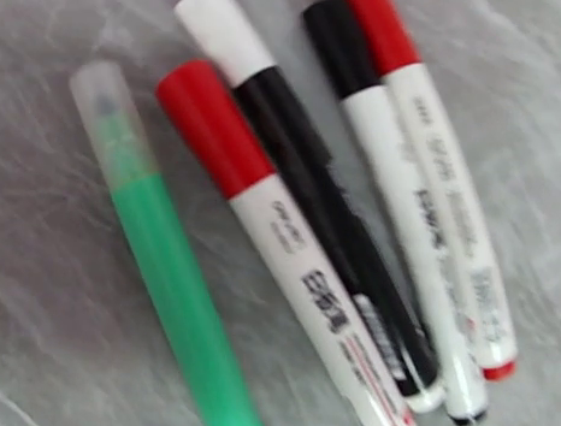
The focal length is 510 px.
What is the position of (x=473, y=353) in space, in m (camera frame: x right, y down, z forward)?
(0.064, 0.043, 0.150)

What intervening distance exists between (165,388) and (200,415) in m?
0.014

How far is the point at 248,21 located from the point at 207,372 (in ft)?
0.332

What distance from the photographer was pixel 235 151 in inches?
5.27

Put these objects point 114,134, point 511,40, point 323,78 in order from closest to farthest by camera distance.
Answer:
point 114,134
point 323,78
point 511,40

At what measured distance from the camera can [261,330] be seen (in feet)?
0.482

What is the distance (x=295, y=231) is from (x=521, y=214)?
97mm

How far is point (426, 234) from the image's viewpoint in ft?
0.480

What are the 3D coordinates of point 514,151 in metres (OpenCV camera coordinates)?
(0.091, -0.026, 0.176)

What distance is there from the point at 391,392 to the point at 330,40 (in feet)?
0.348

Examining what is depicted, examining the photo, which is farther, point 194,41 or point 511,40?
point 511,40

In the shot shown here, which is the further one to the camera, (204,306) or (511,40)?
(511,40)

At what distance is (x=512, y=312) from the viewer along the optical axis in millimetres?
171

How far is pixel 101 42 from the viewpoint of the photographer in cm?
14.1

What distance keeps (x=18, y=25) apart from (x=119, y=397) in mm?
120

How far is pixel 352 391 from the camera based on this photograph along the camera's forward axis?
13.9 centimetres

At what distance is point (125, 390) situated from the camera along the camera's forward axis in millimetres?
135

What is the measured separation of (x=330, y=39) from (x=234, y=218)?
6.2cm

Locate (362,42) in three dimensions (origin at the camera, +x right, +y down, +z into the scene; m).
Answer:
(0.027, -0.053, 0.148)

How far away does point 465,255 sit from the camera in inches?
5.84

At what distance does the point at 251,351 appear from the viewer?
14.6cm

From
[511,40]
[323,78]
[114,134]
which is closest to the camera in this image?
[114,134]

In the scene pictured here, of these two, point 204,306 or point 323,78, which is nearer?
point 204,306
